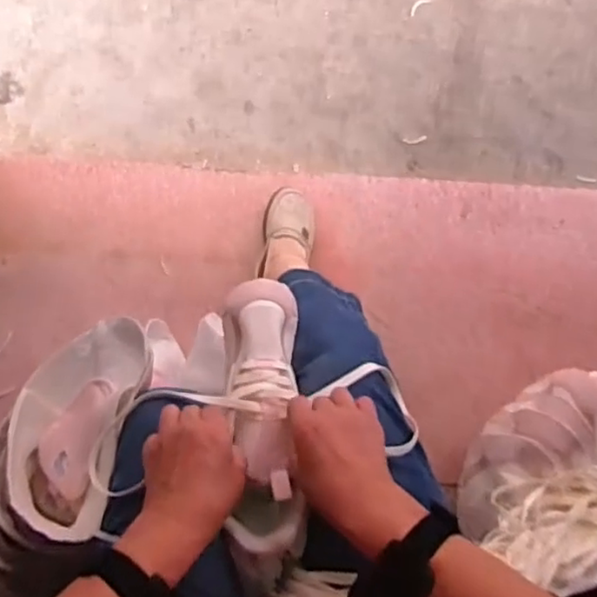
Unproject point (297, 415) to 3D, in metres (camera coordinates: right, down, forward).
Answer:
(-0.003, 0.092, 0.536)

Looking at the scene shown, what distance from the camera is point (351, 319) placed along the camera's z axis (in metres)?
0.809

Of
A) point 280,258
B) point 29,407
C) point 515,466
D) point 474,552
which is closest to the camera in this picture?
point 474,552

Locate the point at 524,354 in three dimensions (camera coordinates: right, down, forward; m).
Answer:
(0.352, 0.078, 1.040)

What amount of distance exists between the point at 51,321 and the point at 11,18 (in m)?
0.711

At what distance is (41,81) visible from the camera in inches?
45.56

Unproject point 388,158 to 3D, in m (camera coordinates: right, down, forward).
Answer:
(0.165, -0.267, 1.149)

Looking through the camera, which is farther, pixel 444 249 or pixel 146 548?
pixel 444 249

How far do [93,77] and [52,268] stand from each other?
16.18 inches

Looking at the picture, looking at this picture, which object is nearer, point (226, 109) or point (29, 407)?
point (29, 407)

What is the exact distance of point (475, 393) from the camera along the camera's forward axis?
3.344 feet

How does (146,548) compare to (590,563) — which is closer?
(146,548)

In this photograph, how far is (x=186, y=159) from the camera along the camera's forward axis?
1114mm

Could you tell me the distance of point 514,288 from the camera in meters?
1.070

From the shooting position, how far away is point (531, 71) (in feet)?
4.016

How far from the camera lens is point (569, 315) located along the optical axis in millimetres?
1076

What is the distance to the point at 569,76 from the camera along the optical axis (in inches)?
48.46

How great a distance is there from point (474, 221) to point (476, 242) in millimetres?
41

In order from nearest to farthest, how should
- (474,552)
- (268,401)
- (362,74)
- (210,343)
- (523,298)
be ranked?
(474,552)
(268,401)
(210,343)
(523,298)
(362,74)

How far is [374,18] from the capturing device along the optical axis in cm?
126.2

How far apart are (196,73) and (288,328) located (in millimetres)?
751

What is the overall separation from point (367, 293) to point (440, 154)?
316 mm

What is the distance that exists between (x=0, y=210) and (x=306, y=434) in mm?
784
